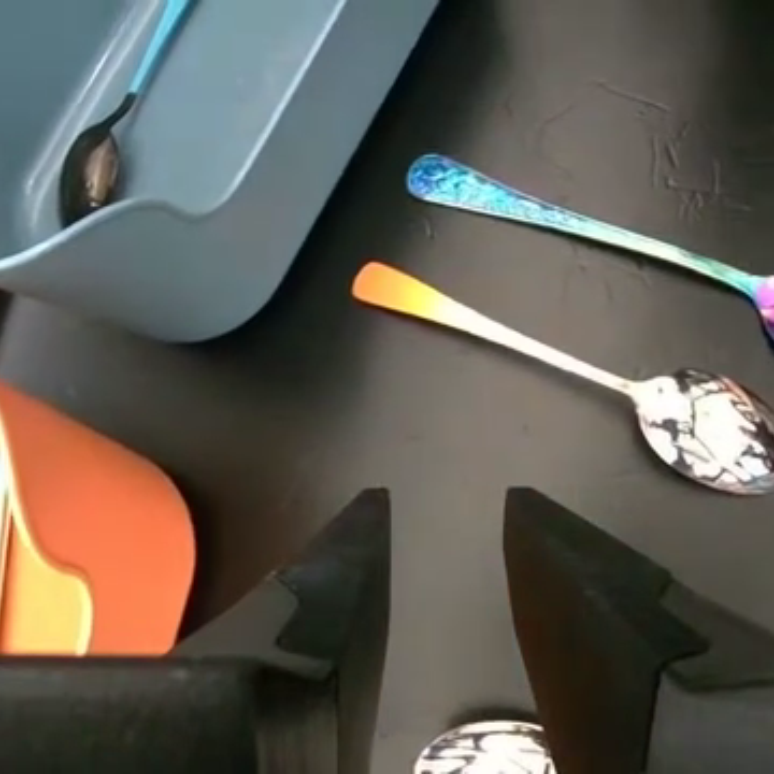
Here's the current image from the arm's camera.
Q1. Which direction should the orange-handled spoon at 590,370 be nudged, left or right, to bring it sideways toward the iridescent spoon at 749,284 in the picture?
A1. Right.

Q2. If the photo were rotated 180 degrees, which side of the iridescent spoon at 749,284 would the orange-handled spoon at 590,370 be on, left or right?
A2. Right.

